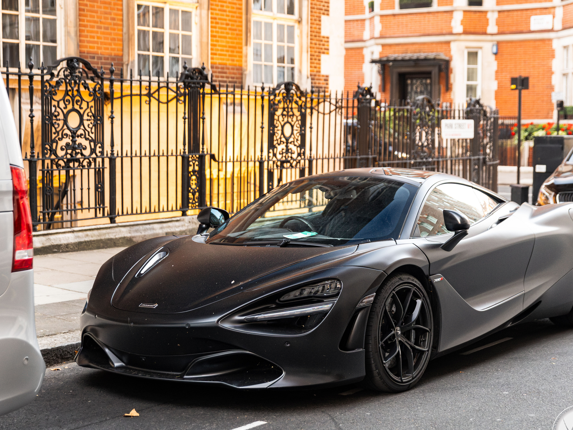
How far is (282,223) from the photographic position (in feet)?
18.5

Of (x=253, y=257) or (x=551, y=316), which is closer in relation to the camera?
(x=253, y=257)

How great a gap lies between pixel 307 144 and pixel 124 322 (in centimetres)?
1213

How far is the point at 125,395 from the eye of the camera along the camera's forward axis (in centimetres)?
488

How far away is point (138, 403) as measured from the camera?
4708 mm

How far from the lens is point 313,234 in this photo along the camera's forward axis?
5.25 meters

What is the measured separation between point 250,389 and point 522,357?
7.81 ft

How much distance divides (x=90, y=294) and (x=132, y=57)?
29.6 feet

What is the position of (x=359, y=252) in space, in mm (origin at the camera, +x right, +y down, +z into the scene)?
(430, 222, 4791)

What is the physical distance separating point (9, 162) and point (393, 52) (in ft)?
104

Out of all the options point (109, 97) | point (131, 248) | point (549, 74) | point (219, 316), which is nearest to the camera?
point (219, 316)

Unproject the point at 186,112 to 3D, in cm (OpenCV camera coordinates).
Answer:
(-153, -156, 1244)

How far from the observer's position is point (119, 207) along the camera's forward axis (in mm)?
13089

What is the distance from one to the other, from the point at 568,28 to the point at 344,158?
19843 millimetres

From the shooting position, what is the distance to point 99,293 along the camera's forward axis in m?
5.07

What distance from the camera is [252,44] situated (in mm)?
15540

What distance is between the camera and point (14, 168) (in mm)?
3455

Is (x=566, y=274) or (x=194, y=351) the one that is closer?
(x=194, y=351)

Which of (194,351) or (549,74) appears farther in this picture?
(549,74)

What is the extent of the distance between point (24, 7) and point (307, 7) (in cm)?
618

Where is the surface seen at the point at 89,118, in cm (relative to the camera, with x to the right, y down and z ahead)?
(-264, -130, 1096)

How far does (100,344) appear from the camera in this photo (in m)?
4.78

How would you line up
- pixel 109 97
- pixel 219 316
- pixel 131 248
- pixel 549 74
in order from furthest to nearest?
pixel 549 74 > pixel 109 97 > pixel 131 248 > pixel 219 316
